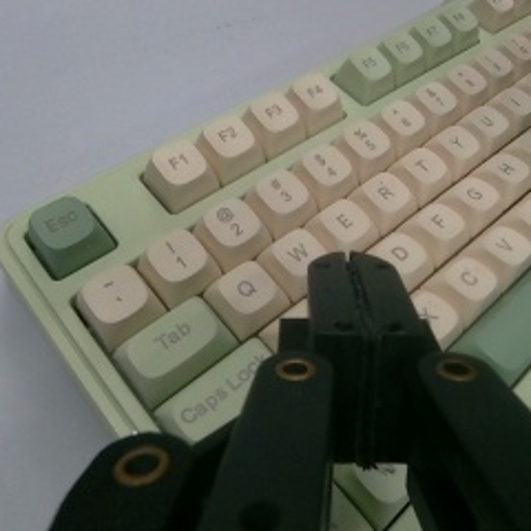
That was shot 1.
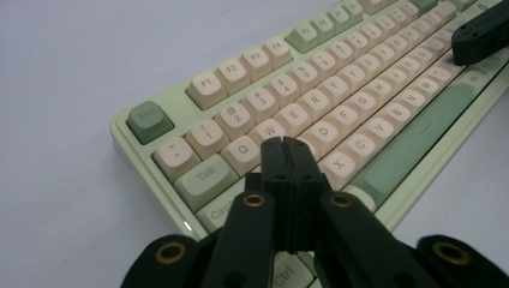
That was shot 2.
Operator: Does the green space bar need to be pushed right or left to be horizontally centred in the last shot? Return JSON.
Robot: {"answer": "left"}
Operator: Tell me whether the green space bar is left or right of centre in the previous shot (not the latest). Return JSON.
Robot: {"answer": "right"}
